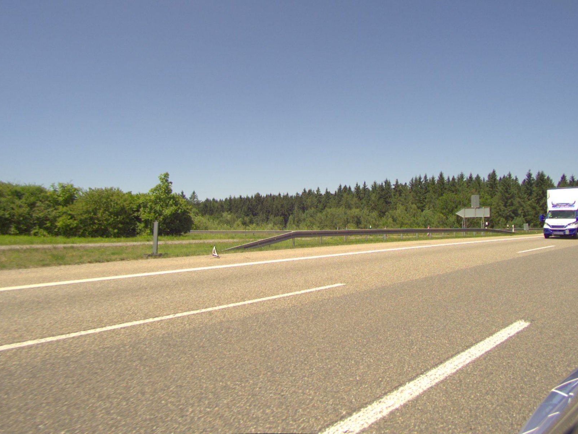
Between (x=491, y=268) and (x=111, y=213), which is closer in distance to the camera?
(x=491, y=268)

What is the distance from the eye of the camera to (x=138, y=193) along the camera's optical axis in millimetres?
27960

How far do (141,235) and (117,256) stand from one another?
1510 centimetres

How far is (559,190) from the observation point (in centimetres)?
2918

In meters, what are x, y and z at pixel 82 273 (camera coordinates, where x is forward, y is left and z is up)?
(8.75, 5.15, -1.36)

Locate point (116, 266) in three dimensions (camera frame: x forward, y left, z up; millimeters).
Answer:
(10126, 4955, -1360)

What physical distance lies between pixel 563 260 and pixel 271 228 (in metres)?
38.5

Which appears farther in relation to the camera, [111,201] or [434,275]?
[111,201]

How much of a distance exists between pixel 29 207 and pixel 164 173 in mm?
9635

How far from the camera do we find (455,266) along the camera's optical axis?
35.0 feet

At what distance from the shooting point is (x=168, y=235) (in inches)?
1041

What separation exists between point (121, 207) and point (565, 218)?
32.7 meters

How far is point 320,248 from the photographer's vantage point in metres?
16.3

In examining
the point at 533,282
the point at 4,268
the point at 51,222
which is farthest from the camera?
the point at 51,222

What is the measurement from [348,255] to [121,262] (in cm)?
774

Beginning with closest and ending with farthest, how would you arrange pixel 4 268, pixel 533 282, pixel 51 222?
1. pixel 533 282
2. pixel 4 268
3. pixel 51 222

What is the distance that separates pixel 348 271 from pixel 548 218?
2661 centimetres

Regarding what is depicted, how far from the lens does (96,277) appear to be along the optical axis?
8.21 m

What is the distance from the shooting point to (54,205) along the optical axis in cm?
2568

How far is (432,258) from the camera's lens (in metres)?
12.6

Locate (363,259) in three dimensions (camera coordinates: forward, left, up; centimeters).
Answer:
(1213, -247, -138)

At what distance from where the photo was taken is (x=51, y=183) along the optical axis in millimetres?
25448

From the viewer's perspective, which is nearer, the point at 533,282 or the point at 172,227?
the point at 533,282
